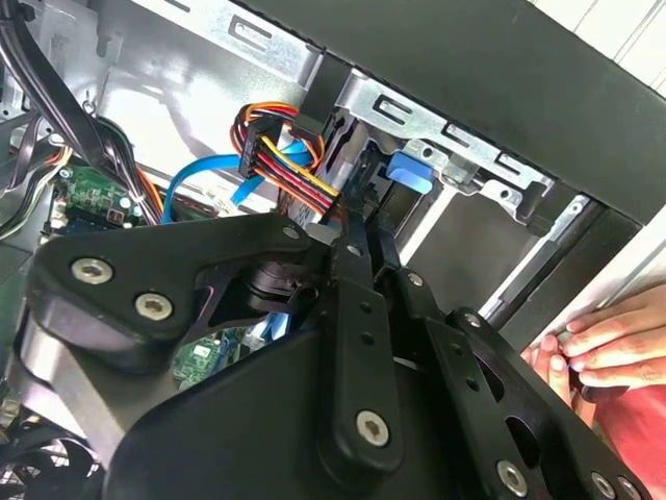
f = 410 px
Query: which is nearer, the point at (564, 53) or the point at (111, 353)
Result: The point at (111, 353).
Query: Is the point at (540, 44) less than 20 cm away from where the picture was taken?
Result: Yep.
Query: Figure out whether the point at (114, 315) or the point at (610, 393) is nearer the camera.
Result: The point at (114, 315).
Query: how far is the point at (606, 250) from the point at (610, 393) in real life
Result: Approximately 31.4 cm.
Query: Find the depth of the point at (606, 250).
Result: Approximately 15.4 cm.
